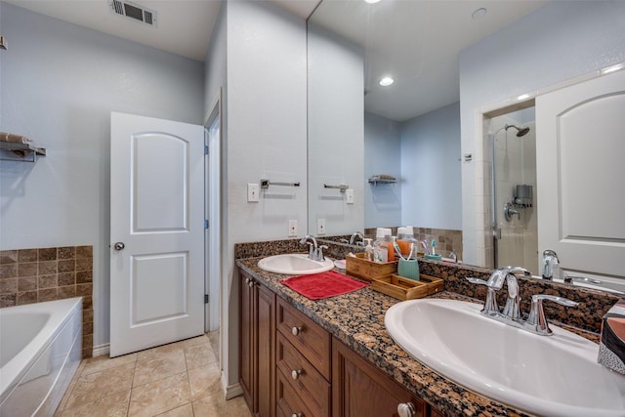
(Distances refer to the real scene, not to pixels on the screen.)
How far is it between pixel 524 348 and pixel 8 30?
3.38 meters

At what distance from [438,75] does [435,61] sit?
0.11m

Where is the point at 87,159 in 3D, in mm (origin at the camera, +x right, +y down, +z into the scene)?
(-1825, -396, 1979)

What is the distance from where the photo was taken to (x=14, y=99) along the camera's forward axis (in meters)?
1.77

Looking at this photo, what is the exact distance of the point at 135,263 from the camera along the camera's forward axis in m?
2.04

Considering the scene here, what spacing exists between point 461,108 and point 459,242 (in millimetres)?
561

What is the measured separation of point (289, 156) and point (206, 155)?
1.05 m

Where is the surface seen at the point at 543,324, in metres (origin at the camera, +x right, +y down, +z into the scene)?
(0.60, 0.30, 0.63)

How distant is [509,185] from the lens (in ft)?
2.84

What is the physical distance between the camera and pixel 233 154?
1.55 meters

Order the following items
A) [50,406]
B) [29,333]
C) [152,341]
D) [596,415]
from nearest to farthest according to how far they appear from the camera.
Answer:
[596,415]
[50,406]
[29,333]
[152,341]

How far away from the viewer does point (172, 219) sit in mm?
2182

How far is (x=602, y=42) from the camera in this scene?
2.22 feet

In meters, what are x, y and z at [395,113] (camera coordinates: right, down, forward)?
(0.46, -0.52, 1.34)

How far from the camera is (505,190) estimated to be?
88 cm

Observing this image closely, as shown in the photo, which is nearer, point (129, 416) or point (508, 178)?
point (508, 178)

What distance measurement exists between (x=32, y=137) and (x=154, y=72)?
1.04 metres

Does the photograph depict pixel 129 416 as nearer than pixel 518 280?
No

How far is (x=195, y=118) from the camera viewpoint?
243cm

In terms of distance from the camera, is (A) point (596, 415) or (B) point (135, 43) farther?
(B) point (135, 43)

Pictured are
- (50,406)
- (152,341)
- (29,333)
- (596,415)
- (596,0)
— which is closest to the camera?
(596,415)

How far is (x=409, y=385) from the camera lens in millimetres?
488

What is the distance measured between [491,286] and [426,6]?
1.37m
